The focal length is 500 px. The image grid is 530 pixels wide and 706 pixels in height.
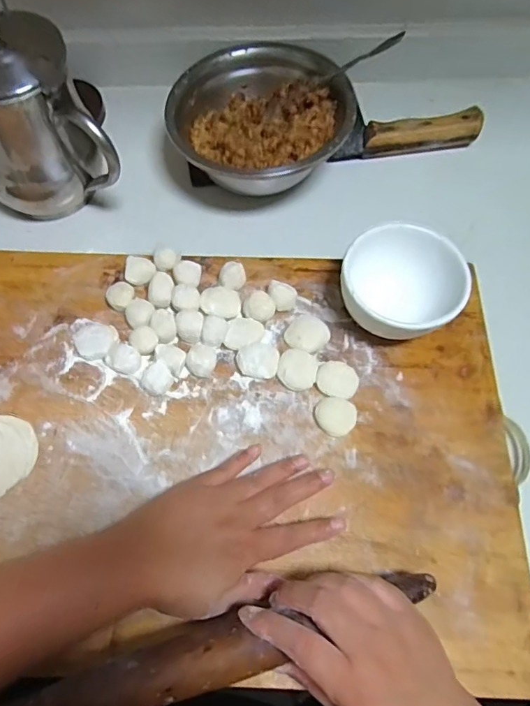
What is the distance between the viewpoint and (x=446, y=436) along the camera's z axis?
420mm

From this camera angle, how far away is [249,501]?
348 millimetres

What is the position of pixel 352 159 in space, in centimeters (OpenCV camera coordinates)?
(9.0, -20.1, 57.1)

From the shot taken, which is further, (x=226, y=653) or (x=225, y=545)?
(x=225, y=545)

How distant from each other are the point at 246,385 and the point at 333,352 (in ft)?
0.265

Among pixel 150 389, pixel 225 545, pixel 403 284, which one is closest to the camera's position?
pixel 225 545

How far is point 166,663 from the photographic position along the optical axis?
27.2 cm

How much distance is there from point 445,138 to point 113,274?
1.217 feet

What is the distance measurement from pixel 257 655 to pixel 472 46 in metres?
0.677

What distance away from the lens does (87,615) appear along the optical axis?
0.275 m

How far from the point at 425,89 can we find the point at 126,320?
0.449 metres

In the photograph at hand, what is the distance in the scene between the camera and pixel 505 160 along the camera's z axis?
585 mm

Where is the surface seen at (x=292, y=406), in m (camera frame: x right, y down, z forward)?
(0.021, 0.047, 0.416)

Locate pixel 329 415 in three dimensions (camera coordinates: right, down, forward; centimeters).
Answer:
(5.1, 5.3, 40.9)

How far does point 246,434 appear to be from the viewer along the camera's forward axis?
15.73 inches

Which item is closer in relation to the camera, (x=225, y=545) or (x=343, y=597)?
(x=343, y=597)

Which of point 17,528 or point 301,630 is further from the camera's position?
point 17,528

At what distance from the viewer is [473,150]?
593 millimetres

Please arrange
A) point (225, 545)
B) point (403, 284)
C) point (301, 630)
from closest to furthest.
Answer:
point (301, 630)
point (225, 545)
point (403, 284)

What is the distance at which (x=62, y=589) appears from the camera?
27.4 cm

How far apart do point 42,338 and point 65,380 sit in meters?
0.048

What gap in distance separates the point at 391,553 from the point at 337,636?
108 mm

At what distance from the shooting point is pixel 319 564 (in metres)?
0.358
